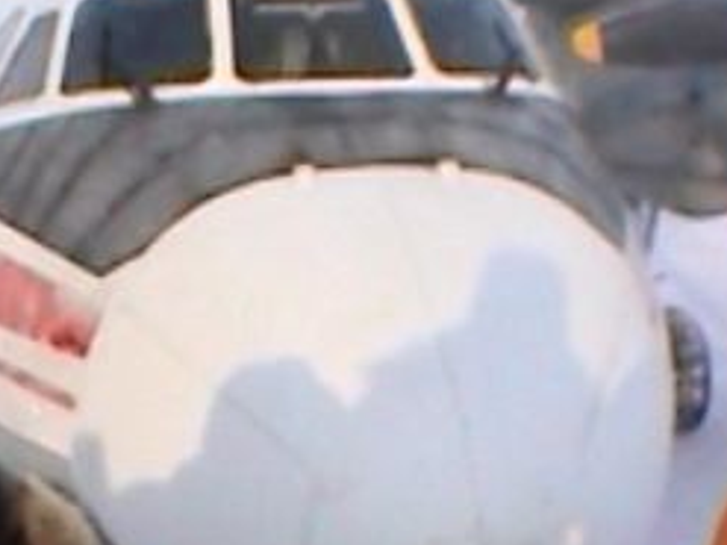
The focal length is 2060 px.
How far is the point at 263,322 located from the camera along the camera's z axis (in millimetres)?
4457

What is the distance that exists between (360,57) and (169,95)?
54 centimetres

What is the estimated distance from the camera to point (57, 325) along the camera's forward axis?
5030 millimetres

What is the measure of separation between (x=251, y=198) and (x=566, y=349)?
0.84 meters

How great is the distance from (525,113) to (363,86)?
460mm

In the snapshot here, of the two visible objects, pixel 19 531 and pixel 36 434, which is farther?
pixel 36 434

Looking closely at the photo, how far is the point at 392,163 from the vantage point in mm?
5055

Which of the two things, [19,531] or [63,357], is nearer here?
[19,531]

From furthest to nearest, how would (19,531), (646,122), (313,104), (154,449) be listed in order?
(646,122)
(313,104)
(154,449)
(19,531)

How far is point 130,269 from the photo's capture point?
484 centimetres

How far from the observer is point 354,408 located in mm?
4283

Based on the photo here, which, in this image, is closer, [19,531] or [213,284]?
[19,531]

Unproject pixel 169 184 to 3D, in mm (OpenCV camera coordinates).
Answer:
(-478, -218, 5057)

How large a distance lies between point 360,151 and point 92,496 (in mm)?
1106

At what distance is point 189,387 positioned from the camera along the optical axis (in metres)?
4.45

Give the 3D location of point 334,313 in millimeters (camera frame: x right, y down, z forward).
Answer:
(-64, 89, 4442)

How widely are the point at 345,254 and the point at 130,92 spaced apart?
125 cm

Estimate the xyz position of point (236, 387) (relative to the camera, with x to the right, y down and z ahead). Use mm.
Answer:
(-269, 244, 4377)

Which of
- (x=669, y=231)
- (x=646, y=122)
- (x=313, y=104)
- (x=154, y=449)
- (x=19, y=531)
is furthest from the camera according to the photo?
(x=669, y=231)

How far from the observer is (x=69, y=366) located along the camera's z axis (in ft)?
16.1

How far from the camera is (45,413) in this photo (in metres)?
5.00

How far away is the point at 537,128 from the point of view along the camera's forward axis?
5.59 metres

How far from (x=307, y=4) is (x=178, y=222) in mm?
1227
